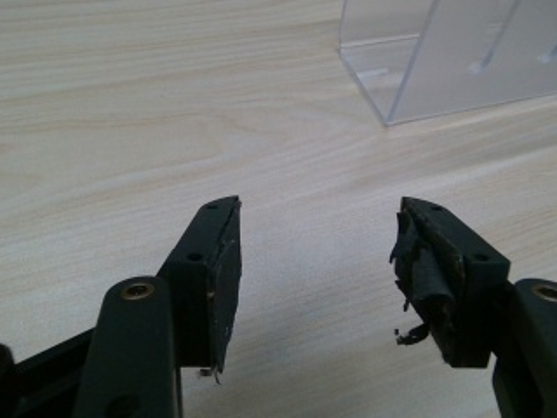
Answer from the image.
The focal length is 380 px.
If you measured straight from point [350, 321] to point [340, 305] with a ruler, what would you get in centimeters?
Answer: 0.6cm
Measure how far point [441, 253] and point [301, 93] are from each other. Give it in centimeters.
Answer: 13.3cm
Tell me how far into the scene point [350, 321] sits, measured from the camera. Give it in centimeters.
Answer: 13.1cm
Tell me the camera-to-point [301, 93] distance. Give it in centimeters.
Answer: 19.3cm
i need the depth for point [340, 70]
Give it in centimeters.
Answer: 20.4cm
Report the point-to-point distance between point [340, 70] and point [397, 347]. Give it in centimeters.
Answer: 14.5cm
